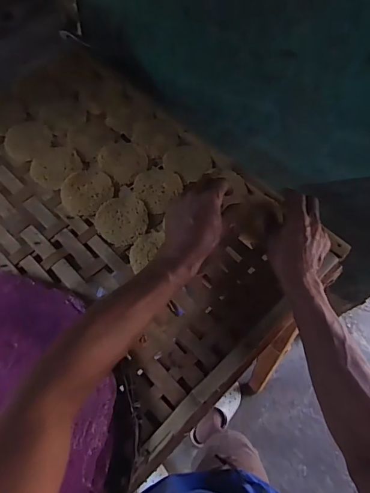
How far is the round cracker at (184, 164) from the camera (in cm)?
65.3
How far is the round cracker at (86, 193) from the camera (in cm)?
61.8
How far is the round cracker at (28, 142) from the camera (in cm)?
64.8
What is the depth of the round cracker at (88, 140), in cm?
66.2
